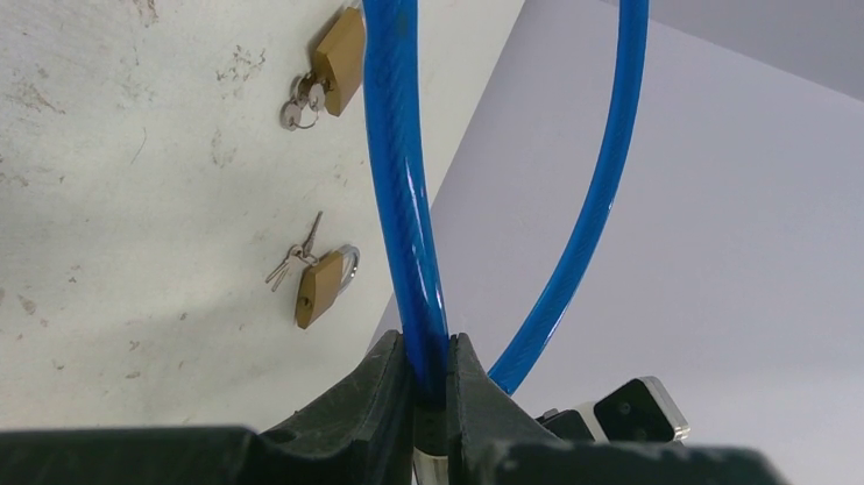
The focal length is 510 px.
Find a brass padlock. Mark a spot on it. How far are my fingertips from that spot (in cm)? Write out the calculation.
Where the fingertips would meet: pixel (429, 342), depth ~ 14.9 cm
Brass padlock: pixel (327, 276), depth ~ 47.9 cm
Ahead = object depth - fingertip depth = 47.9 - 14.9 = 33.0 cm
Right of the fingertips ~ -10.8 cm
Down from the fingertips ~ -2.6 cm
Distance = sqrt(ahead**2 + right**2 + down**2) = sqrt(33.0**2 + (-10.8)**2 + (-2.6)**2) = 34.8 cm
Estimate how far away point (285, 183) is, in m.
0.37
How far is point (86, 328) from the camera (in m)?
0.25
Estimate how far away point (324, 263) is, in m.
0.47
